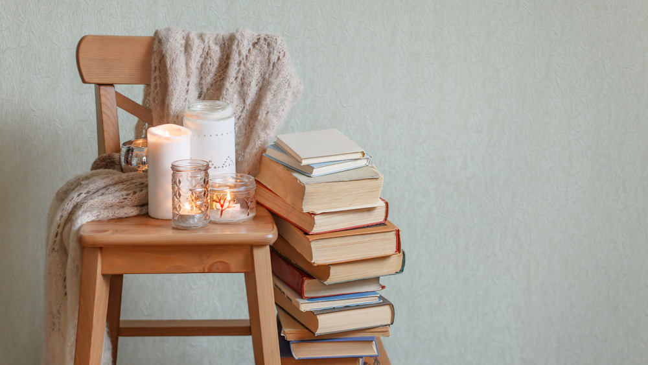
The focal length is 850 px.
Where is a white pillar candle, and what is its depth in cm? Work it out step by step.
Location: (161, 163)
Endpoints: (155, 218), (171, 124)
Apparent size = √((171 − 155)² + (218 − 124)²) = 95 px
Physical size ≈ 17.0 cm
Depth = focal length × physical size ÷ apparent size = 850 × 17.0 ÷ 95 = 152.1 cm
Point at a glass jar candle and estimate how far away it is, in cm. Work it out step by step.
Location: (212, 134)
Endpoints: (203, 100), (223, 172)
Apparent size = √((223 − 203)² + (172 − 100)²) = 75 px
Physical size ≈ 14.2 cm
Depth = focal length × physical size ÷ apparent size = 850 × 14.2 ÷ 75 = 160.9 cm
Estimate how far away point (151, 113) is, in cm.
176.7
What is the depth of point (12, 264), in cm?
214.7
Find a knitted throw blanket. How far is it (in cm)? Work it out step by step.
Location: (223, 80)
Endpoints: (152, 62), (292, 104)
Apparent size = √((292 − 152)² + (104 − 62)²) = 146 px
Physical size ≈ 29.9 cm
Depth = focal length × physical size ÷ apparent size = 850 × 29.9 ÷ 146 = 174.1 cm
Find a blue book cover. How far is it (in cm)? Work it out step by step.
Location: (333, 349)
Endpoints: (290, 349), (377, 347)
Apparent size = √((377 − 290)² + (349 − 347)²) = 87 px
Physical size ≈ 17.3 cm
Depth = focal length × physical size ÷ apparent size = 850 × 17.3 ÷ 87 = 169.0 cm
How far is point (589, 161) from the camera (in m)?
2.279
